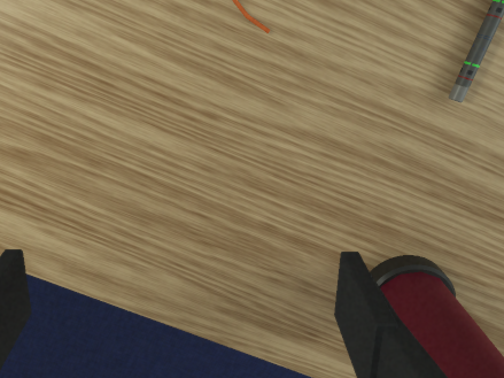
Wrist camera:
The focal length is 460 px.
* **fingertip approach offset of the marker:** 265 millimetres
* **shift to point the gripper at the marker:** right 243 millimetres, up 66 millimetres
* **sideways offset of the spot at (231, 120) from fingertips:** right 27 millimetres
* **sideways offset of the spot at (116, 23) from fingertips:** left 72 millimetres
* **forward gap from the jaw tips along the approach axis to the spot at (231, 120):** 270 millimetres
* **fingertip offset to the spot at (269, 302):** right 69 millimetres, down 221 millimetres, forward 266 millimetres
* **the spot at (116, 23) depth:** 391 millimetres
